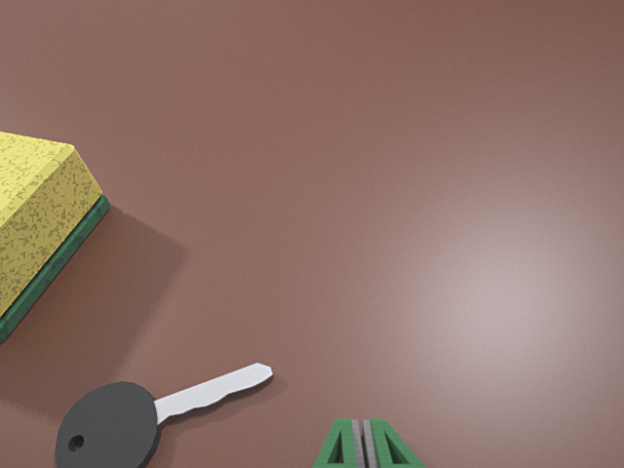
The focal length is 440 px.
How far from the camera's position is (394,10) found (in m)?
0.249

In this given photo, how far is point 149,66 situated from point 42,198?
121mm

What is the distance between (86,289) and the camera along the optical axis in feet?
0.473

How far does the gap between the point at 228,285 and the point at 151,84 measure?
0.430 feet

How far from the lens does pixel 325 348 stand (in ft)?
0.411

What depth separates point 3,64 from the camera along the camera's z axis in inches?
9.51

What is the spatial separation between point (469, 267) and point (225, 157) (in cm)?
10.4

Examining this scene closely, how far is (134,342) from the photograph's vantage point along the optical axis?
13.1cm

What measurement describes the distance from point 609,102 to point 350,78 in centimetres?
11.2

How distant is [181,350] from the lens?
12.8cm

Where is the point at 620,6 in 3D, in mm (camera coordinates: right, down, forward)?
(166, -122, 234)

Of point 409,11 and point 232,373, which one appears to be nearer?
point 232,373

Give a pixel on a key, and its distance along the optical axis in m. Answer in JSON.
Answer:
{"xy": [138, 418], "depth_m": 0.113}

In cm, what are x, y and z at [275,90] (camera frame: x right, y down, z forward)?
(-1.7, -6.8, 20.8)

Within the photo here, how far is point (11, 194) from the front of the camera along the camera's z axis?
0.130 m

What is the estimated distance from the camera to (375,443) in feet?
0.319

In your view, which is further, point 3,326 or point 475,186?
point 475,186

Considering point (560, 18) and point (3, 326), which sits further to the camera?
point (560, 18)
